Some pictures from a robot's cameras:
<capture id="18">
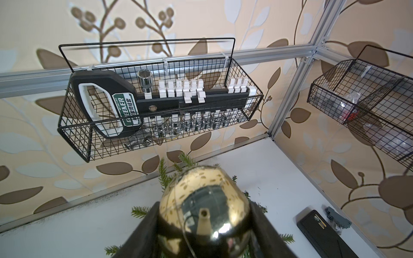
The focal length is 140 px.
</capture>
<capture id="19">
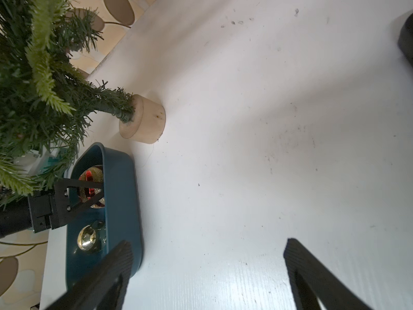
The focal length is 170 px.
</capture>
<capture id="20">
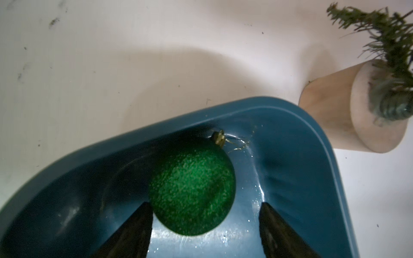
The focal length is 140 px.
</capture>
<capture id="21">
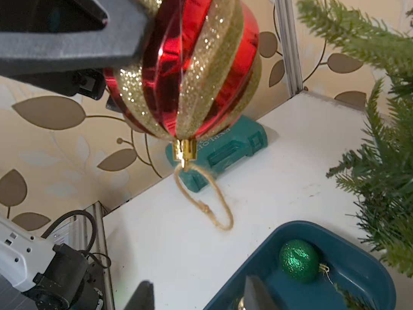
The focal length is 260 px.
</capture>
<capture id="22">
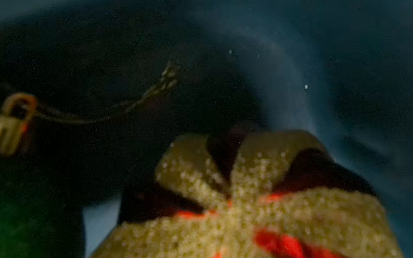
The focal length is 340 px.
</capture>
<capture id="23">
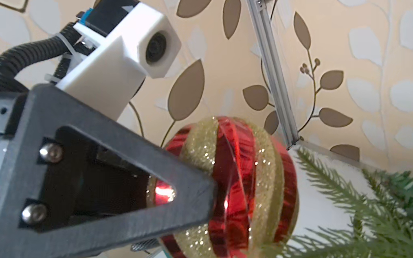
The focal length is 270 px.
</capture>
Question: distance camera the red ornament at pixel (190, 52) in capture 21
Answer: The red ornament at pixel (190, 52) in capture 21 sits 3.5 inches from the camera.

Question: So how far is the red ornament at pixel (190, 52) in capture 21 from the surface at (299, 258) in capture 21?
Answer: The Euclidean distance from the red ornament at pixel (190, 52) in capture 21 to the surface at (299, 258) in capture 21 measures 15.2 inches.

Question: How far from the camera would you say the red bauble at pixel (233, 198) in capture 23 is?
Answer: The distance between the lens and the red bauble at pixel (233, 198) in capture 23 is 4.3 inches.

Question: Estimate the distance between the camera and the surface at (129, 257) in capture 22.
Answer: The surface at (129, 257) in capture 22 sits 3.0 inches from the camera.

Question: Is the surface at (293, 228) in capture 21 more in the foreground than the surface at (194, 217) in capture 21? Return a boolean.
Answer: True

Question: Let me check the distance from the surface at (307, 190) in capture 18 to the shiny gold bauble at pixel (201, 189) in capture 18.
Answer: In the real scene, the surface at (307, 190) in capture 18 and the shiny gold bauble at pixel (201, 189) in capture 18 are separated by 27.1 inches, point to point.

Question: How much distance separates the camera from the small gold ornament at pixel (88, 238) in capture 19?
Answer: From where the picture was taken, the small gold ornament at pixel (88, 238) in capture 19 is about 13.6 inches away.

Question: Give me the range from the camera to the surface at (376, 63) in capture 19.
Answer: The camera's distance to the surface at (376, 63) in capture 19 comes out to 6.4 inches.

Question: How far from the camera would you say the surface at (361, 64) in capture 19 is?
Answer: The surface at (361, 64) in capture 19 sits 6.7 inches from the camera.

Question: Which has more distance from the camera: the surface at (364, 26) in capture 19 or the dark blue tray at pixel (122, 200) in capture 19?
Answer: Of the two, the dark blue tray at pixel (122, 200) in capture 19 and the surface at (364, 26) in capture 19, the farther is the dark blue tray at pixel (122, 200) in capture 19.

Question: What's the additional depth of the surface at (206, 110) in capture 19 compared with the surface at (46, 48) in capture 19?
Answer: The range offset of the surface at (206, 110) in capture 19 beyond the surface at (46, 48) in capture 19 is 5.2 inches.

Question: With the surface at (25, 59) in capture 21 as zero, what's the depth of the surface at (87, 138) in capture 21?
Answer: The distance from the camera to the surface at (87, 138) in capture 21 exceeds that to the surface at (25, 59) in capture 21 by 23.4 inches.

